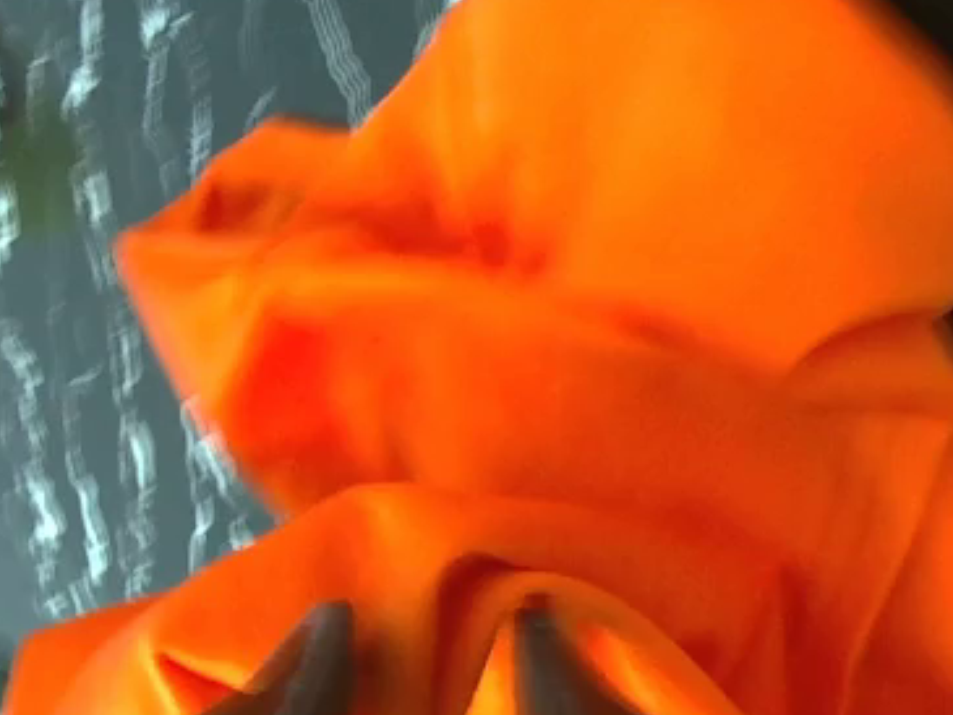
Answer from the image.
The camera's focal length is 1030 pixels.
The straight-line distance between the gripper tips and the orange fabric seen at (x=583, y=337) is 6.6 cm.
